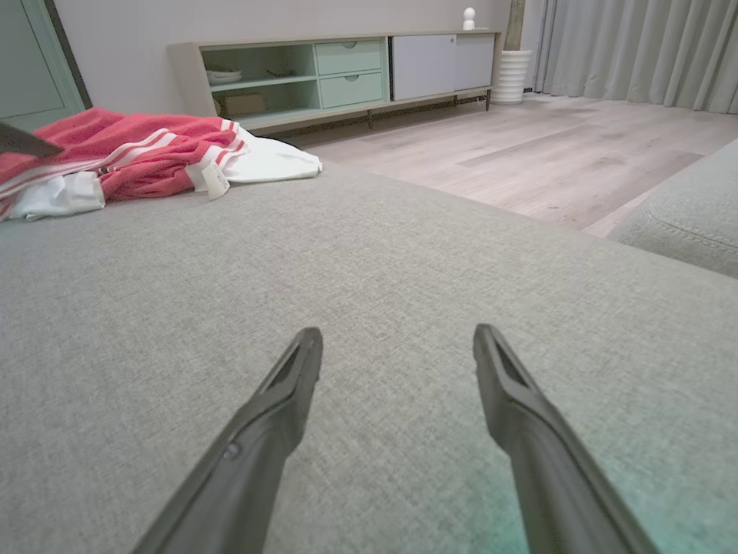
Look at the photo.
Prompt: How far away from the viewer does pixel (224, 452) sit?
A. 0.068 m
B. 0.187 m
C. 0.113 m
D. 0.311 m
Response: A

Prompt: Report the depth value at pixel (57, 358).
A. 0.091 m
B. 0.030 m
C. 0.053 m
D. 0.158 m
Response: D

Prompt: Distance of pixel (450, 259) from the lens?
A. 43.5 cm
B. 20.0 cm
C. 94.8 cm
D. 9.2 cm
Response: B

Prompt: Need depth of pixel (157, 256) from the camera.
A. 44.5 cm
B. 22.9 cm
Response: B

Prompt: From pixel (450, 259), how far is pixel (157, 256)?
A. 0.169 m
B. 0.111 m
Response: A

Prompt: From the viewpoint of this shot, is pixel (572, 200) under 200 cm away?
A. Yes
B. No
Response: A

